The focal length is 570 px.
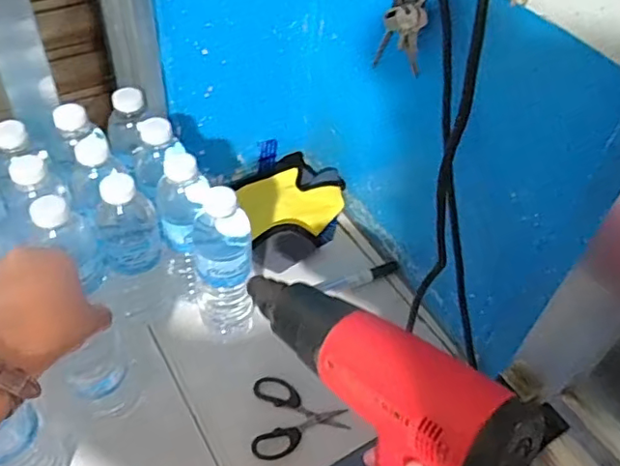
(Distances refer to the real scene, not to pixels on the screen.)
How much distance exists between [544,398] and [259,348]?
12.25 inches

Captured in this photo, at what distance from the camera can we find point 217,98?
0.717 m

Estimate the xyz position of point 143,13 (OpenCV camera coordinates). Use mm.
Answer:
(-179, -236, 613)

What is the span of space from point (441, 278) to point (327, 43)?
31.9 cm

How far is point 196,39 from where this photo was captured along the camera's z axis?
642mm

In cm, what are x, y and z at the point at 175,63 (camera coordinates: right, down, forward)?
(-15.3, -19.2, 64.7)

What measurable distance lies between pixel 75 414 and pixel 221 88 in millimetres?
408

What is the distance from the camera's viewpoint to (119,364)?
630 mm

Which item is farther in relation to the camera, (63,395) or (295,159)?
(295,159)

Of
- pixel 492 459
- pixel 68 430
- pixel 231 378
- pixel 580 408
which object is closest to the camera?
pixel 492 459

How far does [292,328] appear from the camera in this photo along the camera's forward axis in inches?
18.25

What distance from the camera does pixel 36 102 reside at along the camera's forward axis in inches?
23.54

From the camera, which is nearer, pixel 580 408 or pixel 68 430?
pixel 580 408

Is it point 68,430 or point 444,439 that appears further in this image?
point 68,430

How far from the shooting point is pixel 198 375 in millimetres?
641

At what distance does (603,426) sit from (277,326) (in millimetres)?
276

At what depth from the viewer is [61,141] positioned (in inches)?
24.27

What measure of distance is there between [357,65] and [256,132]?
0.637 ft

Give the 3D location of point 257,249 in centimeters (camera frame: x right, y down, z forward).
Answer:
(-6.8, 2.2, 73.4)

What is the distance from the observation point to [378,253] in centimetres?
77.7

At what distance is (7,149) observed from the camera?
1.929 feet

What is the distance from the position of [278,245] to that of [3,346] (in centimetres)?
43.1

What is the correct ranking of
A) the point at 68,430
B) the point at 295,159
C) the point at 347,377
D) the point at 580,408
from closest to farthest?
the point at 347,377 → the point at 580,408 → the point at 68,430 → the point at 295,159
